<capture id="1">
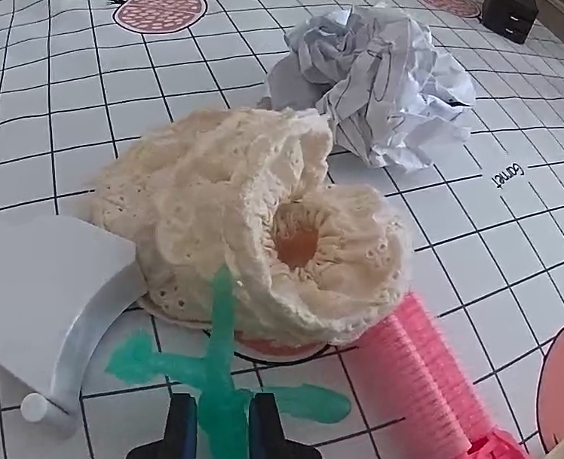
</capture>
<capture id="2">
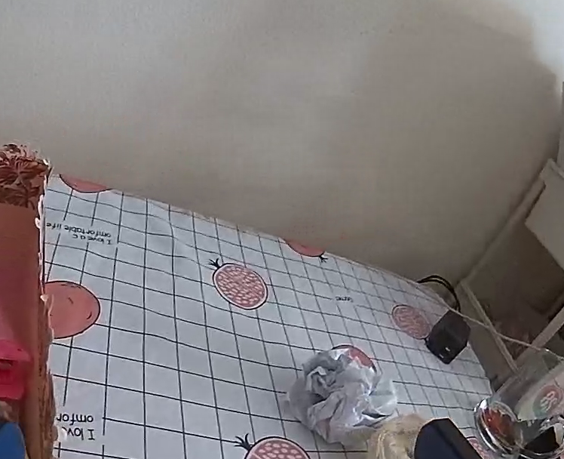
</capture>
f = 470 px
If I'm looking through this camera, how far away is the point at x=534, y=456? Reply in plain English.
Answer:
Close to 430 mm.
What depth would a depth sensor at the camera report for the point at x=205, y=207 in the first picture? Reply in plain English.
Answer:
About 118 mm from the camera.
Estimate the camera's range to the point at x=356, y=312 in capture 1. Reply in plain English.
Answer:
Roughly 119 mm.
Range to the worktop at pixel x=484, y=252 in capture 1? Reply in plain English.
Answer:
Roughly 194 mm from the viewpoint.
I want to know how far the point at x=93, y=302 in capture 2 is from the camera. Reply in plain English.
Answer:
The camera is 361 mm from the point at x=93, y=302 in capture 2.
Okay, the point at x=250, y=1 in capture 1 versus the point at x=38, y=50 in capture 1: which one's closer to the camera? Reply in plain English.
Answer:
Pretty sure it's the point at x=38, y=50 in capture 1.
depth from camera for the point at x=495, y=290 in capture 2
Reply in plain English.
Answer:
Somewhere near 828 mm.
